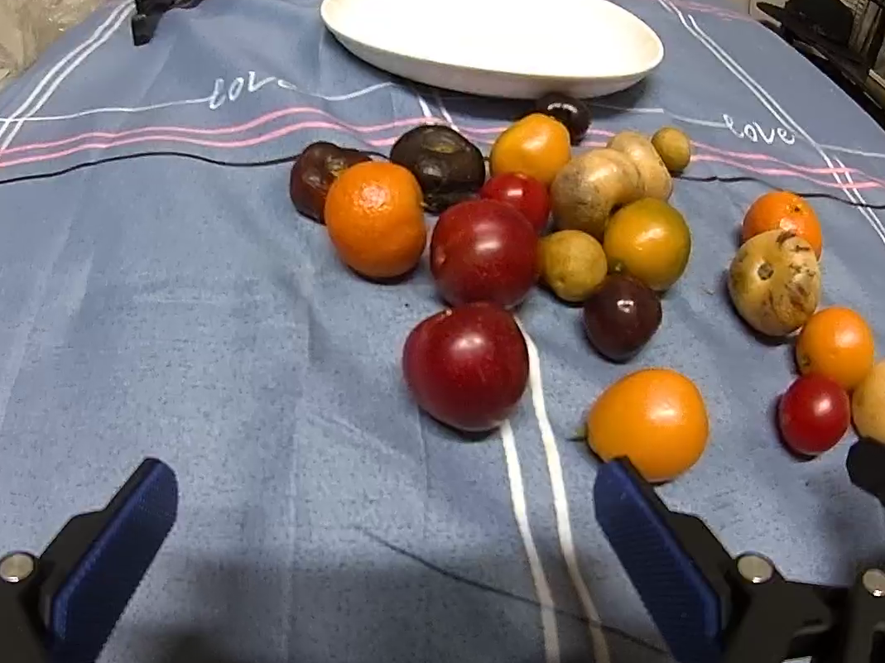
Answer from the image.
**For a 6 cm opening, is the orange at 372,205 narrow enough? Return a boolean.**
true

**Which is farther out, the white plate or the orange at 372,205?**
the white plate

